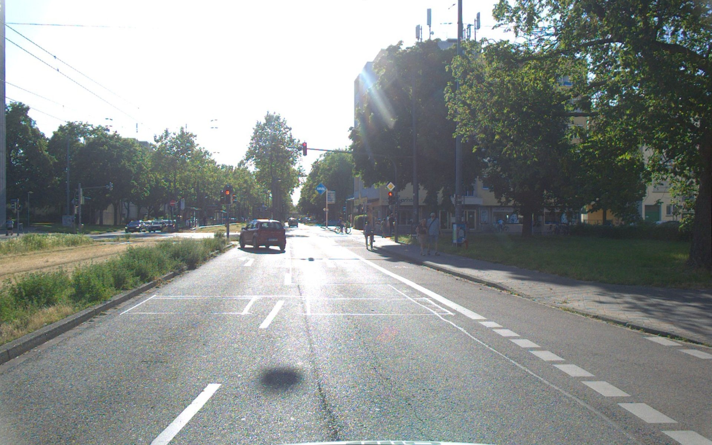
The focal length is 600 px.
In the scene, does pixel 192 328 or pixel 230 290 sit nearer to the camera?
pixel 192 328

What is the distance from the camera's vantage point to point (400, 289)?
44.0ft

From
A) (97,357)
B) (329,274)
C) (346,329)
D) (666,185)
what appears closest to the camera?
(97,357)

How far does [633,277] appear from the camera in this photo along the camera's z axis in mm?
13739

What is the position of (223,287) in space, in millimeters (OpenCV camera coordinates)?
(-3061, 1439, 13192)

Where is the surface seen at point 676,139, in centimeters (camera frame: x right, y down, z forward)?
(852, -206, 1621)

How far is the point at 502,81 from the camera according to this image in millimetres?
17803

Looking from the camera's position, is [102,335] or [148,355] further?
[102,335]

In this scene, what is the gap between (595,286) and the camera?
42.7ft

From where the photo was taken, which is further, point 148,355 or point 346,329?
point 346,329

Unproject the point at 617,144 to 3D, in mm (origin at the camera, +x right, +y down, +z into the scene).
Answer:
(7470, -2074, 17465)

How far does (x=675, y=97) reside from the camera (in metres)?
12.6

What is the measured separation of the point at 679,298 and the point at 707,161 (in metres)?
4.84

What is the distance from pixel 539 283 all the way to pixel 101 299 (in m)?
9.36

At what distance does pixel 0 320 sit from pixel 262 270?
10.5 m

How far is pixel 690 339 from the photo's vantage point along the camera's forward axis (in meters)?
7.86

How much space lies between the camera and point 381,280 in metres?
15.3

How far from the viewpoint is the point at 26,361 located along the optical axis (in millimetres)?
6197

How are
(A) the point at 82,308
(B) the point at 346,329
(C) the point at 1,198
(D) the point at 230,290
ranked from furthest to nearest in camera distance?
(C) the point at 1,198
(D) the point at 230,290
(A) the point at 82,308
(B) the point at 346,329

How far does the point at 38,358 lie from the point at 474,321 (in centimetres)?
579

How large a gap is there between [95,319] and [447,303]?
19.4ft

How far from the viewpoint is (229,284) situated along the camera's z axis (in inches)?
545

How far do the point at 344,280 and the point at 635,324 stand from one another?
25.9 feet
